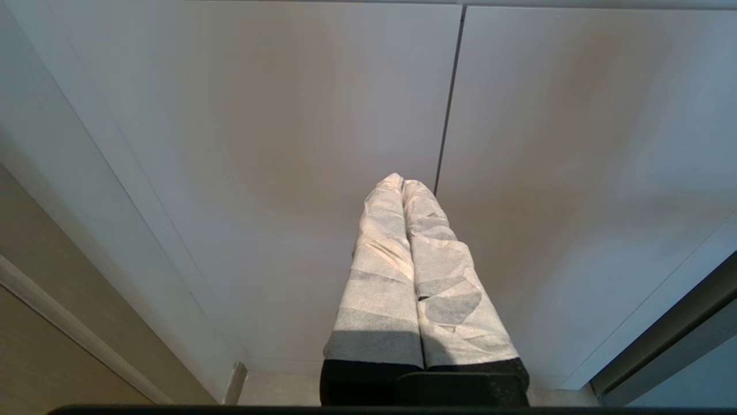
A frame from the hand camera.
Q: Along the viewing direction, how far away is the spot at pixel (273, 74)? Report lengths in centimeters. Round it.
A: approximately 42 cm
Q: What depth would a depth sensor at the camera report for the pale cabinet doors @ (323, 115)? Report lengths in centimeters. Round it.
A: approximately 45 cm
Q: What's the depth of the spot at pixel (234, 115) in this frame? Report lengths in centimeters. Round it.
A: approximately 47 cm
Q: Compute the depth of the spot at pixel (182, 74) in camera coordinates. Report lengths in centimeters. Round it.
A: approximately 43 cm
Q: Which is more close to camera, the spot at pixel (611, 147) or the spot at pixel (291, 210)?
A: the spot at pixel (611, 147)
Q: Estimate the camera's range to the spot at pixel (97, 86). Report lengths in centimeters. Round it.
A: approximately 46 cm
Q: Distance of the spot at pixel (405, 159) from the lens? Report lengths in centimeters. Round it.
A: approximately 48 cm
